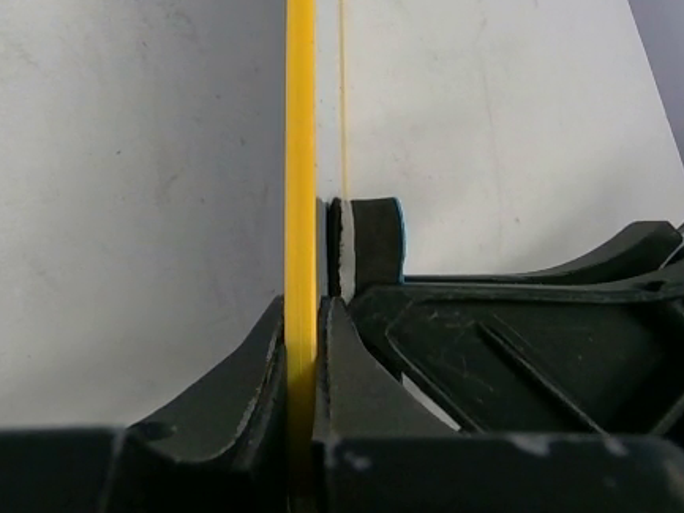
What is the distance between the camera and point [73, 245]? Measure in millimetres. 239 millimetres.
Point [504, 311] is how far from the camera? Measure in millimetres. 172 millimetres.
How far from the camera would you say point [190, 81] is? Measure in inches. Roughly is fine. 11 inches.
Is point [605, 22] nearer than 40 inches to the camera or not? Yes.
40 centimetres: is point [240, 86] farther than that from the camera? No.
